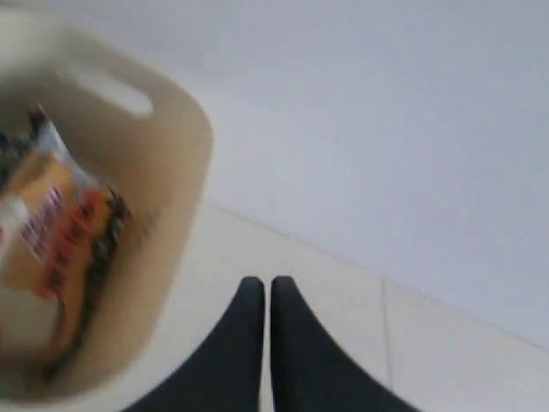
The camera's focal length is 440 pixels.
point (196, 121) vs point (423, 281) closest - Point (196, 121)
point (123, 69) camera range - 32.9 cm
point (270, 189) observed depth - 45.3 cm
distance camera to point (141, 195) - 39.5 cm
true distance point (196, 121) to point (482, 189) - 27.8 cm
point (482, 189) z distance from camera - 42.4 cm
